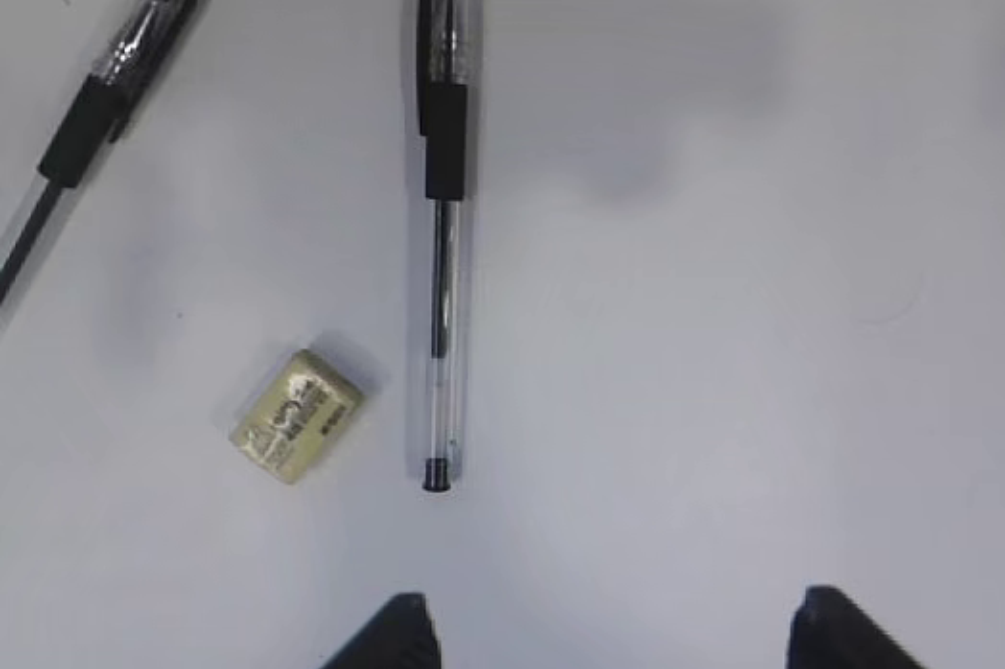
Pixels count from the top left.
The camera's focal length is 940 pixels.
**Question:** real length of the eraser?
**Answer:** 3.4 cm

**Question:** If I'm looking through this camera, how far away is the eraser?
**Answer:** 26.2 cm

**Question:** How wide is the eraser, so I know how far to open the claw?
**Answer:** 2.4 cm

